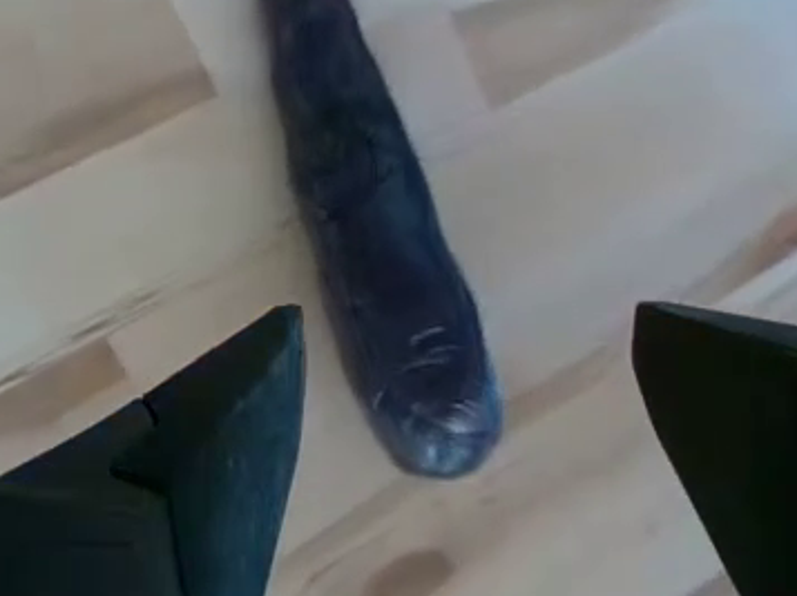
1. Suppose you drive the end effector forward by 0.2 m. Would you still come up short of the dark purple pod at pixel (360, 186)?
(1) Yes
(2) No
2
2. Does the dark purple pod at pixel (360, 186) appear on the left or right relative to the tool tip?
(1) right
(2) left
2
